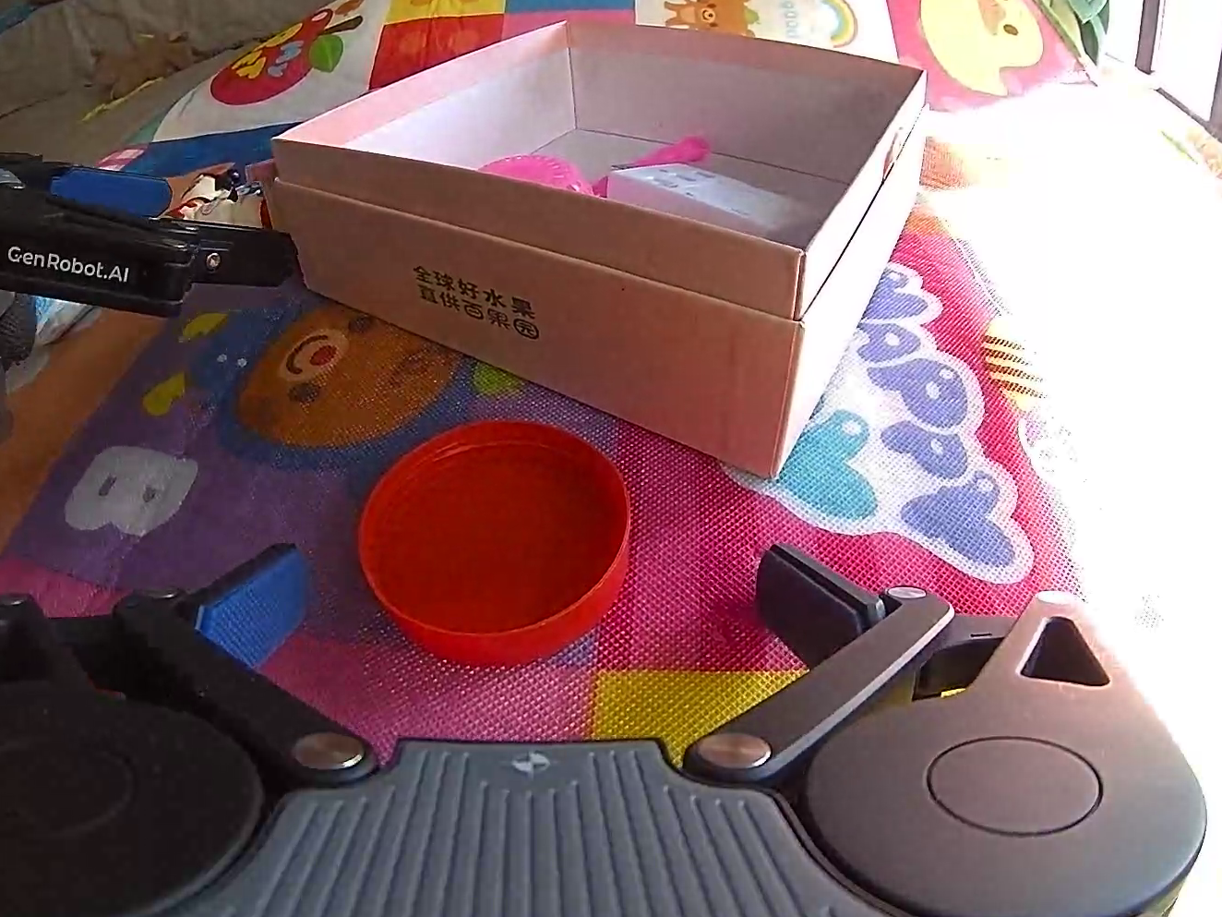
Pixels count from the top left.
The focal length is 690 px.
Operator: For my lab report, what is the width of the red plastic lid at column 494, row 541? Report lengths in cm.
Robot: Just about 6.4 cm.
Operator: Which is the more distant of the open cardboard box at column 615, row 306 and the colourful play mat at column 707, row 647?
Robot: Farther: the open cardboard box
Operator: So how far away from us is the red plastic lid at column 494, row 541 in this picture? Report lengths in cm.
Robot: It's 16.4 cm away.
